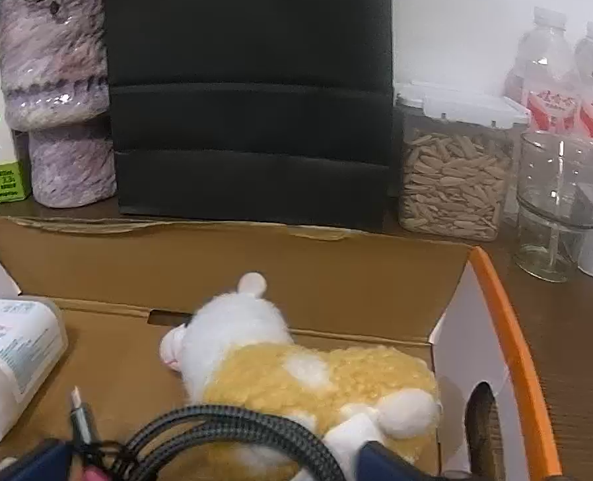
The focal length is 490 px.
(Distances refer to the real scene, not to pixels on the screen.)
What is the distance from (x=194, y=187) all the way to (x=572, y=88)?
379mm

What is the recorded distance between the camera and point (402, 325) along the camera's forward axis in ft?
0.931

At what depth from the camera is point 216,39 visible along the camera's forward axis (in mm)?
392

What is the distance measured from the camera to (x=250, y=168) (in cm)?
43.2

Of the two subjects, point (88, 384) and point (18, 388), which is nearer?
point (18, 388)

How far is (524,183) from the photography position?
1.293 ft

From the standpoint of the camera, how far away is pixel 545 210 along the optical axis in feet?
1.218

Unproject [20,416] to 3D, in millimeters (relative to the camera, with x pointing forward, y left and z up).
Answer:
(217, 145, -90)

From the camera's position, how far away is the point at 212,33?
0.391m

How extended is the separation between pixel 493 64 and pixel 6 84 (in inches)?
19.36

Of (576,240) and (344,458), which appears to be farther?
(576,240)

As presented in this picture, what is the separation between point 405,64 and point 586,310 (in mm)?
291

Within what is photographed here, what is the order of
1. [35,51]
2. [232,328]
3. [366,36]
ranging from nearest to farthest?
[232,328], [366,36], [35,51]

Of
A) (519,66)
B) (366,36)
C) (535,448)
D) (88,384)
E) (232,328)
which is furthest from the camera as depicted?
(519,66)

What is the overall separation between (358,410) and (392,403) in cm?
1.4

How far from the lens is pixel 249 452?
161mm

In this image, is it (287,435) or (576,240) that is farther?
(576,240)

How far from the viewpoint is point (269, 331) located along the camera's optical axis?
0.218m

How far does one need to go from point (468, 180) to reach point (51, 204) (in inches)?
16.46

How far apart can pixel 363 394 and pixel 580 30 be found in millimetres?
466

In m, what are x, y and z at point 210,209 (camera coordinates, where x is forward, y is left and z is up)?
(0.452, 0.078, 0.029)

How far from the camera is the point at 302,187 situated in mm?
431

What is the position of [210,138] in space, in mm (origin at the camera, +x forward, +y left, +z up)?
(429, 73, 92)
